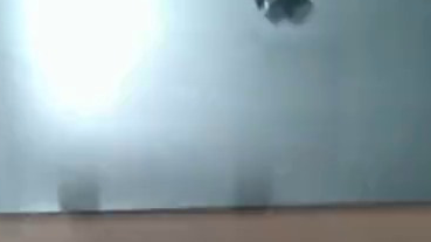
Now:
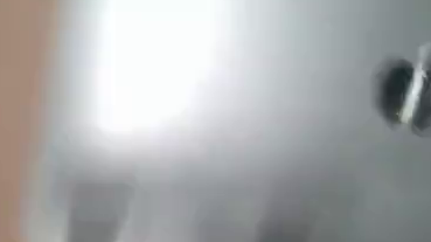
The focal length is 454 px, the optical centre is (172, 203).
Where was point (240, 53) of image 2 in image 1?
out of view
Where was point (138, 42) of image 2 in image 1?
out of view
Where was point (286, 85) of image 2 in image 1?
out of view
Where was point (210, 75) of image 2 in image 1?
out of view
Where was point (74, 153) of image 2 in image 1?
out of view
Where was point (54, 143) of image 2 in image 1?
out of view
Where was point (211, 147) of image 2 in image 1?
out of view
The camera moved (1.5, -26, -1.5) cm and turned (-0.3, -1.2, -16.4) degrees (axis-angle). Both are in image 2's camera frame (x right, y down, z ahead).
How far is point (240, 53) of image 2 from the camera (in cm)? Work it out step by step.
Same point in image 1: out of view, so can't triangulate
Depth by eye ≈ 20.7 cm
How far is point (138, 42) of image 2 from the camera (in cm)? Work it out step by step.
Same point in image 1: out of view, so can't triangulate
Depth by eye ≈ 20.7 cm
